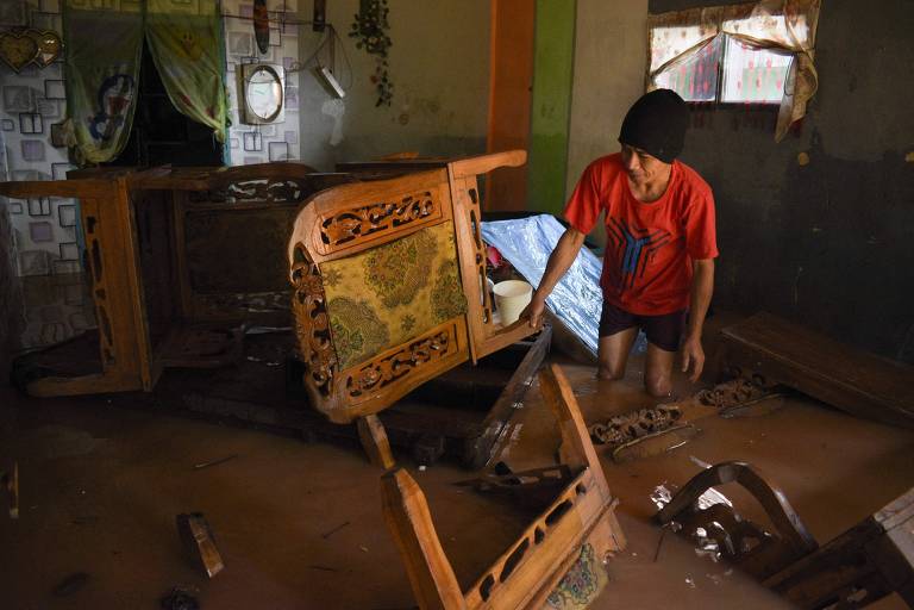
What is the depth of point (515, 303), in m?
4.648
